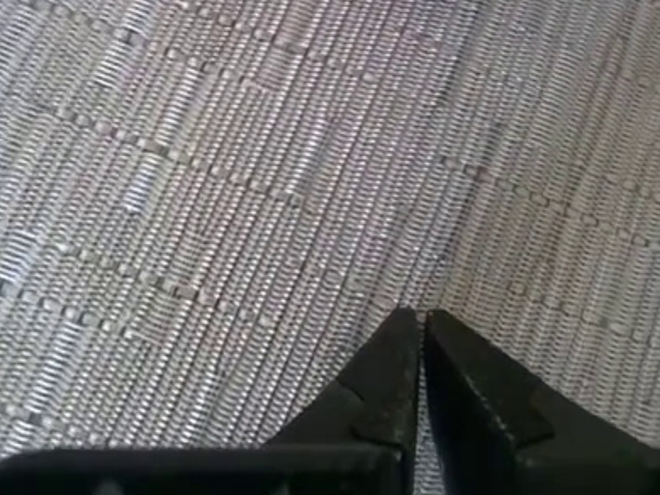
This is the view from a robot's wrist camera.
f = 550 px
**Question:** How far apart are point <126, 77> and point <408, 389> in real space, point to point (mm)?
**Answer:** 79 mm

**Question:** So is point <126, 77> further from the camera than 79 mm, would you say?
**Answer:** yep

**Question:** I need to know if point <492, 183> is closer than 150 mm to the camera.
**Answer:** yep

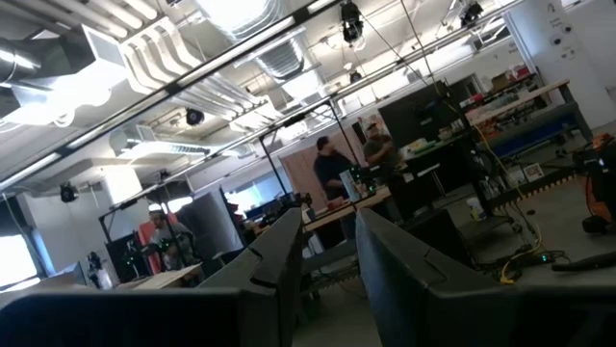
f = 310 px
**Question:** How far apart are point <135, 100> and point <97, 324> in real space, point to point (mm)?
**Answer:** 4129 mm

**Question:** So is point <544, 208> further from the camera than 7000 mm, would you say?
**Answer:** nope

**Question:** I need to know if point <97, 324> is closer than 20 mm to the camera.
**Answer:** nope

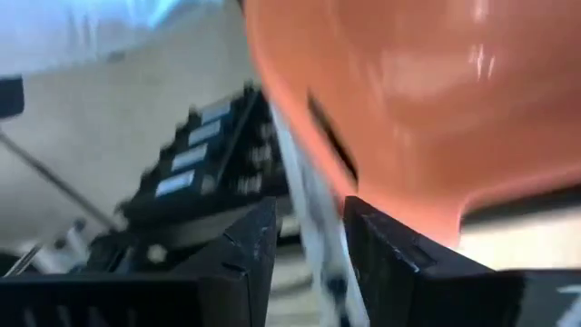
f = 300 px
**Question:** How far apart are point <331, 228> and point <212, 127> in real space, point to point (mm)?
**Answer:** 238 mm

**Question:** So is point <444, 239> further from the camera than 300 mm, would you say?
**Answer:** nope

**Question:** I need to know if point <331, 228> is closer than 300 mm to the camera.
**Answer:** yep

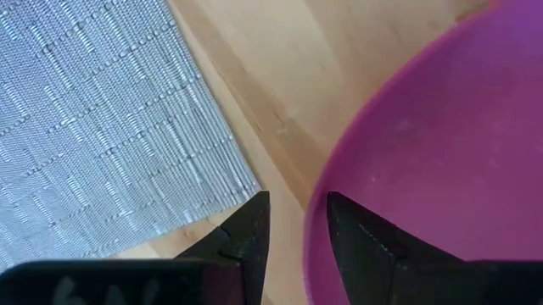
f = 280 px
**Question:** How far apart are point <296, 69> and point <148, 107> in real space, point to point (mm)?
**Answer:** 70 mm

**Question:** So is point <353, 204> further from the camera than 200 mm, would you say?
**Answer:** nope

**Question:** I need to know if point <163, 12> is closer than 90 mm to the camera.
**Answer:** nope

